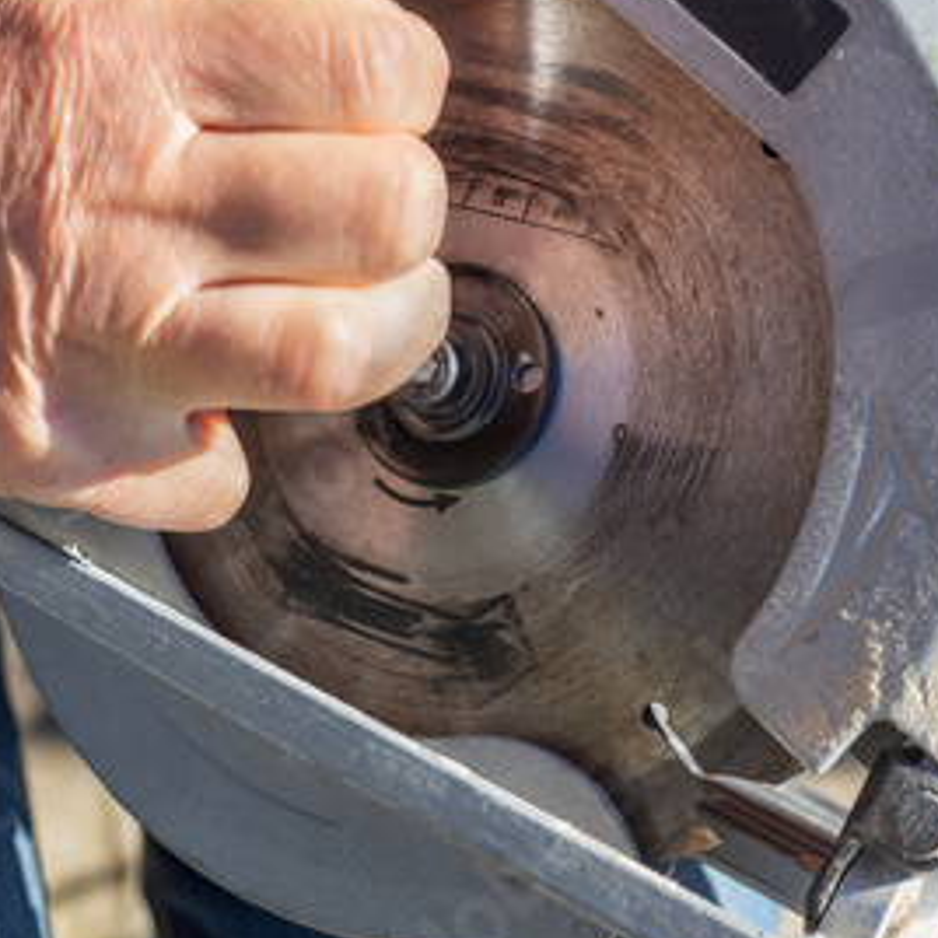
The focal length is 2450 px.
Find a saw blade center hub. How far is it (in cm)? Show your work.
Pixel: (470, 390)
Endpoints: (411, 481), (526, 295)
Span in the image = sqrt((526 - 411)^2 + (481 - 295)^2) = 219 px
Physical span ≈ 4.3 cm
Distance from the camera = focal length * physical span / span in the image = 2450 * 4.3 / 219 = 48.1 cm
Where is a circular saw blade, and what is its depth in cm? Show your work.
Pixel: (614, 439)
Endpoints: (502, 733), (642, 40)
Span in the image = sqrt((642 - 502)^2 + (733 - 40)^2) = 707 px
Physical span ≈ 13.3 cm
Distance from the camera = focal length * physical span / span in the image = 2450 * 13.3 / 707 = 46.1 cm
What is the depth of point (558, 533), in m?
0.468
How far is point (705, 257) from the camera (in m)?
0.447
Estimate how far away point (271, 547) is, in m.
0.491
